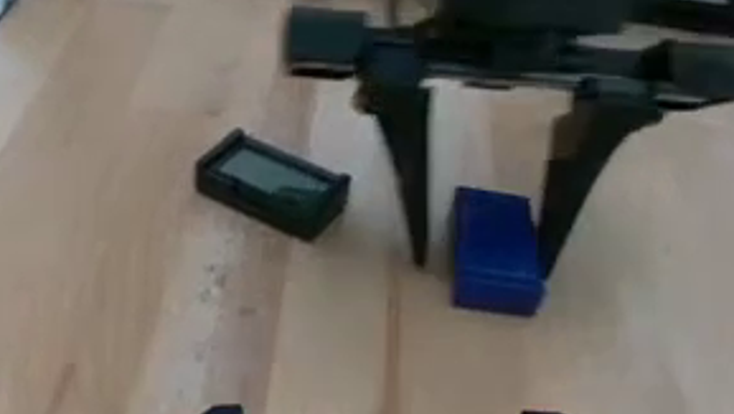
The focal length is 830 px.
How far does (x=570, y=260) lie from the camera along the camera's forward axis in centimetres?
37.0

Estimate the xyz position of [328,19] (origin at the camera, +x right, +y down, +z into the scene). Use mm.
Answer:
(-15, -70, 320)

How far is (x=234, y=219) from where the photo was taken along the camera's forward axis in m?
0.356

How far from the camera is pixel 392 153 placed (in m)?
0.343

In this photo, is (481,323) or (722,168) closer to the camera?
(481,323)

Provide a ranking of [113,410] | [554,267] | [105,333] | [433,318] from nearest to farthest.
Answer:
[113,410] → [105,333] → [433,318] → [554,267]

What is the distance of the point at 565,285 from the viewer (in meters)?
0.356

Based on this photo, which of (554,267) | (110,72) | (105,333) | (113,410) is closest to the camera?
(113,410)

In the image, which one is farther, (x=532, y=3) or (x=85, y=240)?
(x=85, y=240)

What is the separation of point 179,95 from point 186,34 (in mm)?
64

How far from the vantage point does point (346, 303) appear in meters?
0.327

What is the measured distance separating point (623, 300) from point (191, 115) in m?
0.220

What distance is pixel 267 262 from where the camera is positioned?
1.111ft

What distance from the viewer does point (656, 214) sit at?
405mm

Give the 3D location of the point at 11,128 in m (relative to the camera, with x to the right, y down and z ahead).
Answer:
(-0.169, -0.037, 0.384)

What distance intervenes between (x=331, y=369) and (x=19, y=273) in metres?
0.128

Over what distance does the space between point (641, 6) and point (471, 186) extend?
0.135 metres

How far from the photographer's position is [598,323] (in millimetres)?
340

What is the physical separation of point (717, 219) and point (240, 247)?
0.230m

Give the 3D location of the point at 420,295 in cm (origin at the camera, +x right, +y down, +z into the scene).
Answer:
(2.1, 3.7, 33.8)

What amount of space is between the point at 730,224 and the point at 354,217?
18.1 centimetres

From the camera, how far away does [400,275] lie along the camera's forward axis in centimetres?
34.6

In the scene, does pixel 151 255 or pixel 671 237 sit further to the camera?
pixel 671 237
